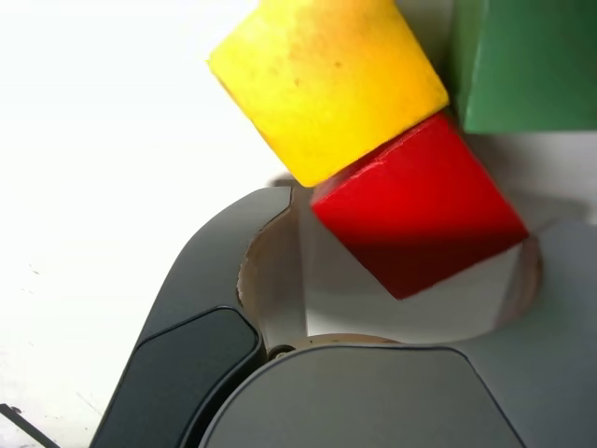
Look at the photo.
Q: Find the small green cube @ (528,63) in the image. Is the small yellow cube @ (328,82) to the right or left of it?
A: left
Q: Compared with the small red cube @ (414,217), is the small green cube @ (528,63) further right or left in the photo?
A: right
Q: Does the small red cube @ (414,217) measure over 3 centimetres across?
A: yes
Q: Considering only the vertical axis of the image, is the small red cube @ (414,217) down or up from the small green cube @ (528,63)?
A: down
